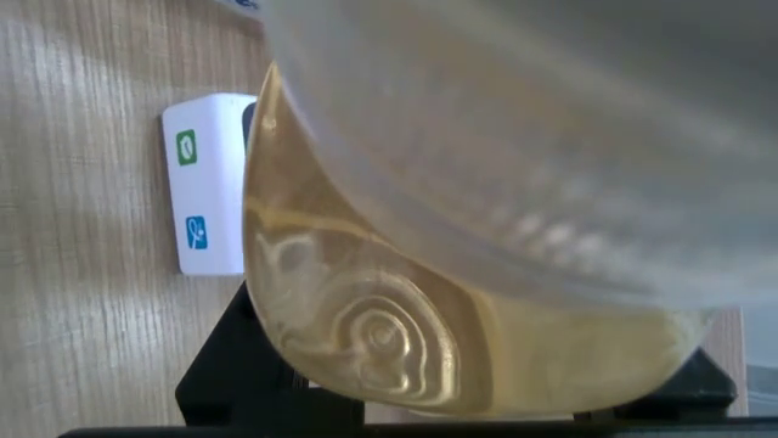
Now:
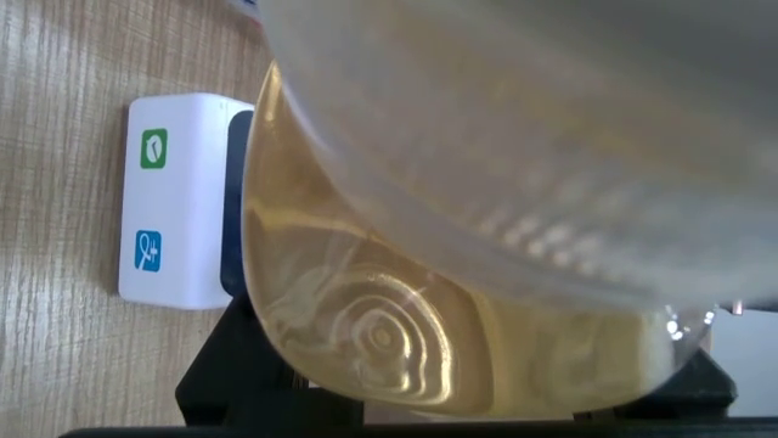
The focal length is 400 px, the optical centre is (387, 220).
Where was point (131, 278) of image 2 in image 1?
[188, 256]
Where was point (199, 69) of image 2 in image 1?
[214, 72]
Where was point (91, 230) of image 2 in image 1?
[151, 222]
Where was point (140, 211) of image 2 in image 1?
[185, 200]
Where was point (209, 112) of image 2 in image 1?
[224, 109]
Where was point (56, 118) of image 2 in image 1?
[108, 135]
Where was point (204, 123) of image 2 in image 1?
[221, 119]
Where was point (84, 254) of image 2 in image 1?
[149, 242]
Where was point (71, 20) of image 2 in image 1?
[104, 51]
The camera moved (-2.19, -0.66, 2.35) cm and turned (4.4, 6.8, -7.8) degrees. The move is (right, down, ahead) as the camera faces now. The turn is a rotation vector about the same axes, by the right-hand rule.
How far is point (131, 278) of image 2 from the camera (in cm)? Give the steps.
In image 1: (188, 256)
Lens distortion: small
Without the rotation = (188, 256) rotated by (-4.4, -6.8, 7.8) degrees = (117, 258)
Disparity in y = 258 − 278 = -20 px
Pixels from centre = 258 − 220 = 38 px
Depth = (focal length × move down − pixels from centre × move ahead) / disparity = (400 × (-0.66) − 38 × 2.35) / (-20) = (-264 − 89.3) / (-20) = -353.3 / (-20) = 17.7 cm
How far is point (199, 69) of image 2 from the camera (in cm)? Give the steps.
In image 1: (214, 72)
Lens distortion: small
Without the rotation = (214, 72) rotated by (-4.4, -6.8, 7.8) degrees = (181, 73)
Disparity in x = 181 − 199 = -18 px
Pixels from centre = 181 − 387 = -206 px
Depth = (focal length × move right − pixels from centre × move ahead) / disparity = (400 × (-2.19) − (-206) × 2.35) / (-18) = (-876 − (-484.1)) / (-18) = -391.9 / (-18) = 21.8 cm
